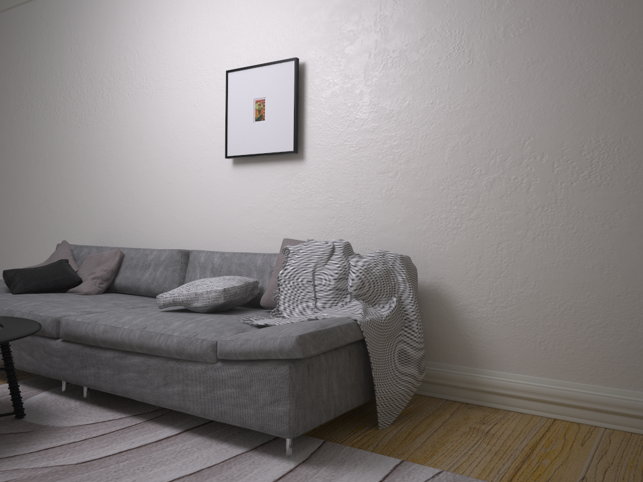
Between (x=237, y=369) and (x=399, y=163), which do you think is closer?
(x=237, y=369)

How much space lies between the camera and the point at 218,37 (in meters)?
3.77

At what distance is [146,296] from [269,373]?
6.73 ft

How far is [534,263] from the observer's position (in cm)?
268

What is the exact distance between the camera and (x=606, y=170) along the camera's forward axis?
251cm

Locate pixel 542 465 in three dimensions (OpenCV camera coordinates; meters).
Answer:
(0.75, 0.84, 2.09)

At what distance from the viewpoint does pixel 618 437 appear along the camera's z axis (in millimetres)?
2390

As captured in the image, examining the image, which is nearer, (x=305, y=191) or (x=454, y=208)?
(x=454, y=208)

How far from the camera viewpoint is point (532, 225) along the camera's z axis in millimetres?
2684

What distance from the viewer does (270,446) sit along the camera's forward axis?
222 centimetres

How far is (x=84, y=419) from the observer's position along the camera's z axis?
250cm

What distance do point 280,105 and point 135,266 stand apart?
1.43 metres

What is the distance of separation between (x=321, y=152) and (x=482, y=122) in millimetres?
990

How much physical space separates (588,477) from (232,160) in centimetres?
275

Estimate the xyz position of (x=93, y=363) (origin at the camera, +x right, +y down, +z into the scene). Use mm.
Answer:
(-1186, 577, 2640)

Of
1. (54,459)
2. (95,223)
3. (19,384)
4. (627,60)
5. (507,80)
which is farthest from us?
(95,223)

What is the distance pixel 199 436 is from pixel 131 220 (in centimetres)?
242

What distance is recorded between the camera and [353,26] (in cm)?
321

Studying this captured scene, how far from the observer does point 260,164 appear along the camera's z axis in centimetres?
358

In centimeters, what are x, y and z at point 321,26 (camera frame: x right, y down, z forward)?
(-14, -129, 333)

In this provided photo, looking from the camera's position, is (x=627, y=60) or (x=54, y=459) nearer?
(x=54, y=459)

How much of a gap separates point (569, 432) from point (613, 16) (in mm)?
1861

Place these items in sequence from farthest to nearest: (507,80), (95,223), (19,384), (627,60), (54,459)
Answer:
(95,223), (19,384), (507,80), (627,60), (54,459)
